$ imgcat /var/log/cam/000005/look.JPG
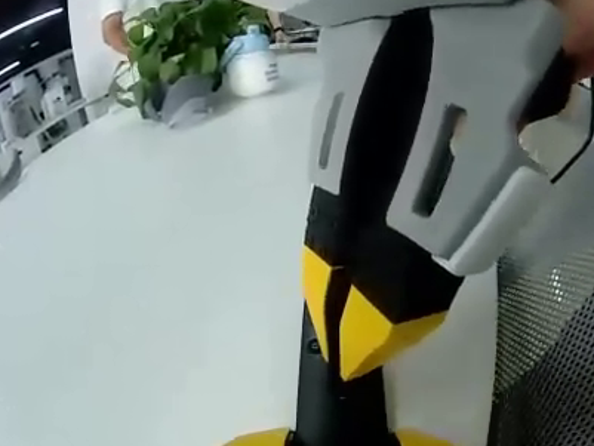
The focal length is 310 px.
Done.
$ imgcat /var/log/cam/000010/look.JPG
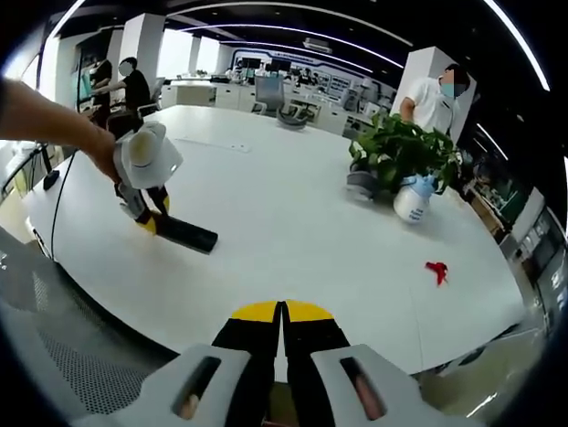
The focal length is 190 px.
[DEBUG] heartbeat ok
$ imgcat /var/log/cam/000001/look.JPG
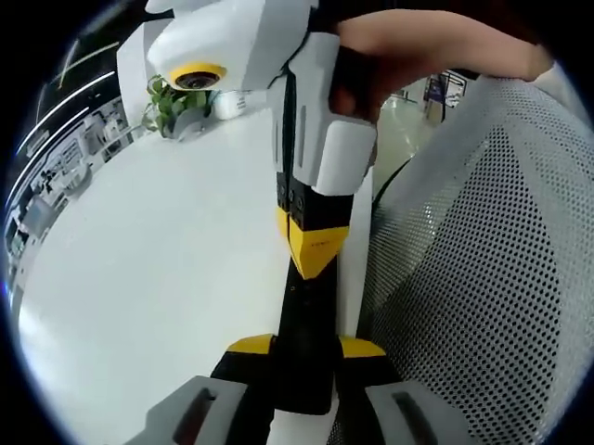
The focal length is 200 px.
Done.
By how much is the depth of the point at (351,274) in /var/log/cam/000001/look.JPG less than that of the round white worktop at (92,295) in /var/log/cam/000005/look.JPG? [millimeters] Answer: 36 mm.
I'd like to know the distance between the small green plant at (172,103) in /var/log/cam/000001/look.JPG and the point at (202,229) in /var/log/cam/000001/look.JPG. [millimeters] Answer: 497 mm.
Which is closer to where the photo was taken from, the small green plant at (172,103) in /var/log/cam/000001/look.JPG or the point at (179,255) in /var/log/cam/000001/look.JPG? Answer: The point at (179,255) in /var/log/cam/000001/look.JPG.
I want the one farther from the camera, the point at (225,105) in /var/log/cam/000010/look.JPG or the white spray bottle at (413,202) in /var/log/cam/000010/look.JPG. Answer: The point at (225,105) in /var/log/cam/000010/look.JPG.
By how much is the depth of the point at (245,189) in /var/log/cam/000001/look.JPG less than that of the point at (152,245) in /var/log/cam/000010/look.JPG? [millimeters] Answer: 51 mm.
